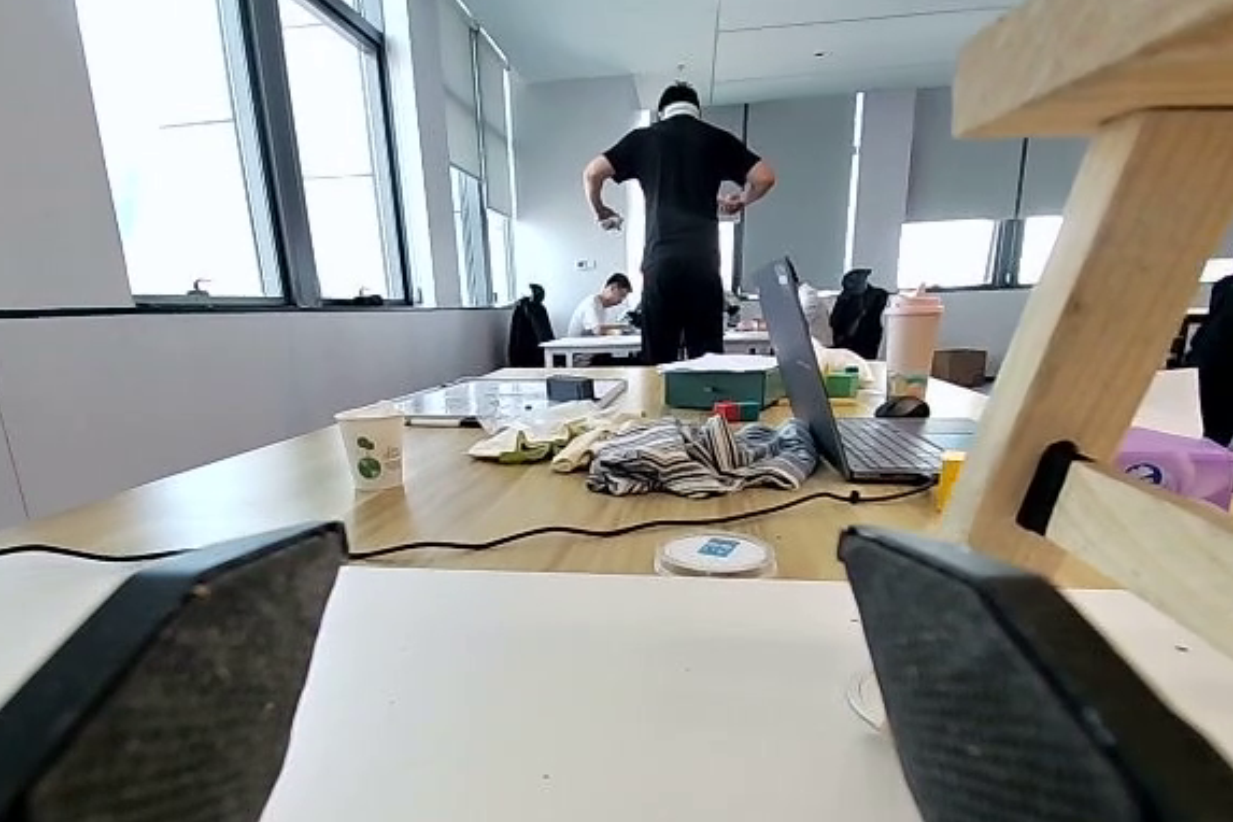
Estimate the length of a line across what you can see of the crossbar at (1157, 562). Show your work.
Real size ~ 2.6 cm
Opposite edges: (1137, 595), (1195, 504)
Apparent size = sqrt((1195 - 1137)**2 + (595 - 504)**2) = 108 px
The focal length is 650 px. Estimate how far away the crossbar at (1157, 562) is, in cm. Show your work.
Depth = focal length * real size / apparent size = 650 * 2.6 / 108 = 15.6 cm
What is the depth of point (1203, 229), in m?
0.164
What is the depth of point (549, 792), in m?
0.241
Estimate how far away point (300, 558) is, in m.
0.082
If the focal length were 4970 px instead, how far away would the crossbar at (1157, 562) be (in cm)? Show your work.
Depth = focal length * real size / apparent size = 4970 * 2.6 / 108 = 119.6 cm
